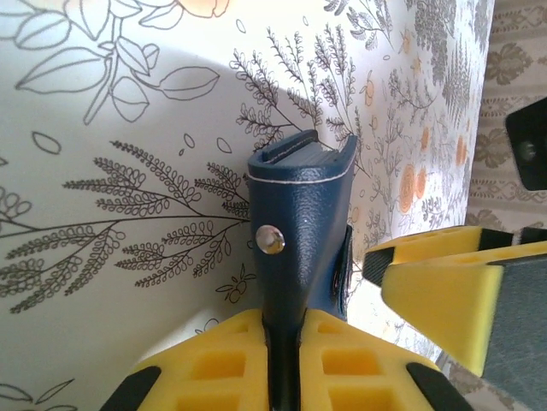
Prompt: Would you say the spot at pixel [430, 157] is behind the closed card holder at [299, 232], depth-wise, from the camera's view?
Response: yes

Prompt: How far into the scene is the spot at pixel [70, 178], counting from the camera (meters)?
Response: I'd say 0.069m.

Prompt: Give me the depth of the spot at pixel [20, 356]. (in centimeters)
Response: Depth: 6.6cm.

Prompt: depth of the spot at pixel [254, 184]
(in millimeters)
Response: The depth is 73mm.

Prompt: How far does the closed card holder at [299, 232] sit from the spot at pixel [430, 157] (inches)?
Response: roughly 11.0in

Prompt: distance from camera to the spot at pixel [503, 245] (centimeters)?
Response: The depth is 16.9cm.

